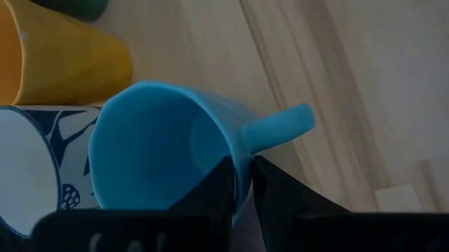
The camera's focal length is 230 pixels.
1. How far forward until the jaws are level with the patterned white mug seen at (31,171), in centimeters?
1.9 centimeters from the fingertips.
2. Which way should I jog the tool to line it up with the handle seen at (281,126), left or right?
Right, that's it.
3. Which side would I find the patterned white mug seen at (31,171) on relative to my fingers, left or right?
Easy: left.
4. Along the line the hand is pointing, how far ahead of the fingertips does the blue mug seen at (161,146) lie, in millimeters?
I'd say 57 millimeters.
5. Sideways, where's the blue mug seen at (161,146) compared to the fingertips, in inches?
Close to 2.3 inches left.
